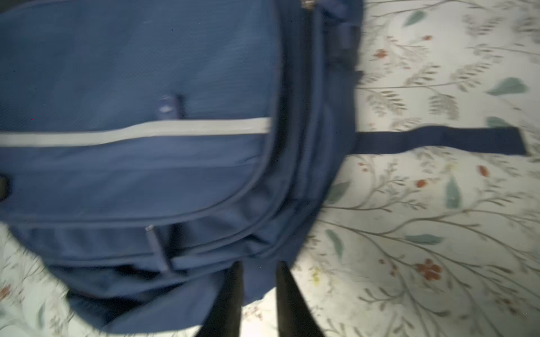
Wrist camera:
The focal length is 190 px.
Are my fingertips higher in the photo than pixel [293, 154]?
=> no
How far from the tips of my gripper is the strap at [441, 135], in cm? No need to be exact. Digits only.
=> 21
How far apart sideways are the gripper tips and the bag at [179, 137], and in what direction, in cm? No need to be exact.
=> left: 5
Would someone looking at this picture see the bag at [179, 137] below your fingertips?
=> no
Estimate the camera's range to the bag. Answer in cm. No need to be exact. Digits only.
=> 12
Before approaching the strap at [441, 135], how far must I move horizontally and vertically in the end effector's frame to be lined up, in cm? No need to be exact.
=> right: 18 / up: 3
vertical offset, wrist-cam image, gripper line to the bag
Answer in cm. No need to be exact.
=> up: 5
